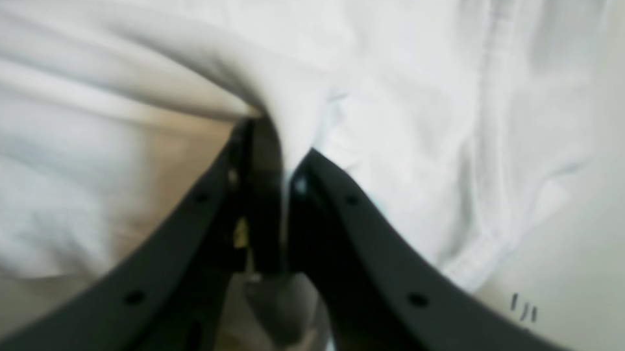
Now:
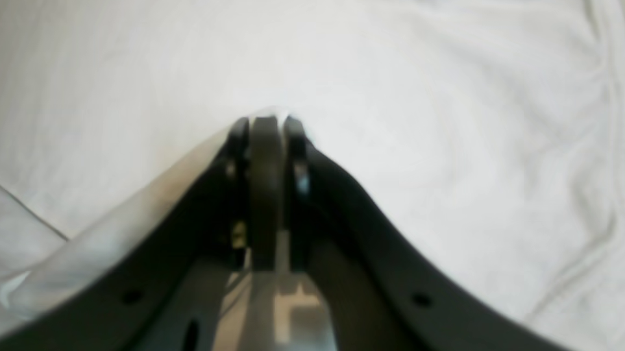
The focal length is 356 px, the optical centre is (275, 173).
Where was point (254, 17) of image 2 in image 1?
out of view
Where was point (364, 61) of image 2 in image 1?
out of view
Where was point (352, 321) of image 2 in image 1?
on the gripper
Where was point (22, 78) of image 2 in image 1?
out of view
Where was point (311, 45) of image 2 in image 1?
out of view
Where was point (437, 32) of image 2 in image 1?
out of view
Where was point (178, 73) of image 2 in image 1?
out of view
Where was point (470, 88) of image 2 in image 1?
out of view
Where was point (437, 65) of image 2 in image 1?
out of view
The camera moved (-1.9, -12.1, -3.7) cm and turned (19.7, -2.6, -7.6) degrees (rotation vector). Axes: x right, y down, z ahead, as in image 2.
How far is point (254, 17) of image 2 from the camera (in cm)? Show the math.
In image 1: out of view, so can't triangulate
Depth by eye ≈ 24.2 cm
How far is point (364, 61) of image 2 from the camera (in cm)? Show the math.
In image 1: out of view, so can't triangulate
Depth by eye ≈ 21.4 cm
